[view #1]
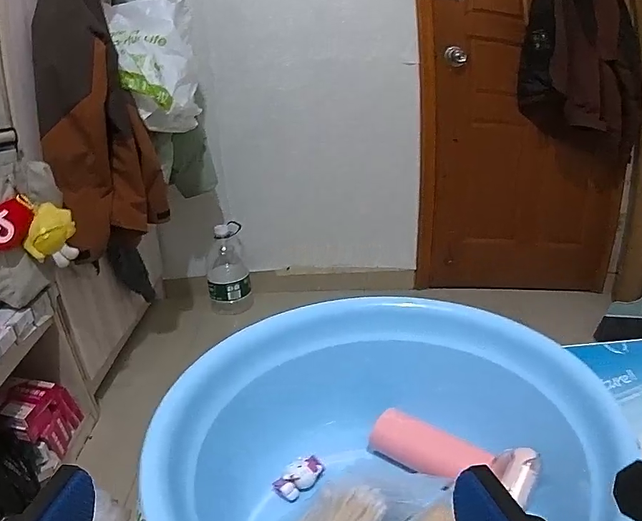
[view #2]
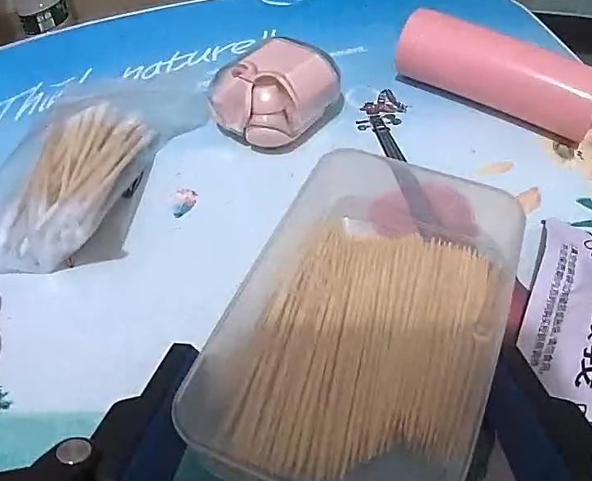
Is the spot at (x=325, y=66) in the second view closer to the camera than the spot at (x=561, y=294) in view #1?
yes

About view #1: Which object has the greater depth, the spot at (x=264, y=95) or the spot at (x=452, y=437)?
spot at (x=264, y=95)

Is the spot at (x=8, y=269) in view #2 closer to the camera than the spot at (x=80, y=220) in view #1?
yes

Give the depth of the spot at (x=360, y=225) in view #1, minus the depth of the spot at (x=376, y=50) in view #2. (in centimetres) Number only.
141.0

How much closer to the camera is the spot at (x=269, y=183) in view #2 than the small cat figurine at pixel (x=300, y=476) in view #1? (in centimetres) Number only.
7.9

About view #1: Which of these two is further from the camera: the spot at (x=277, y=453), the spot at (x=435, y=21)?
spot at (x=435, y=21)

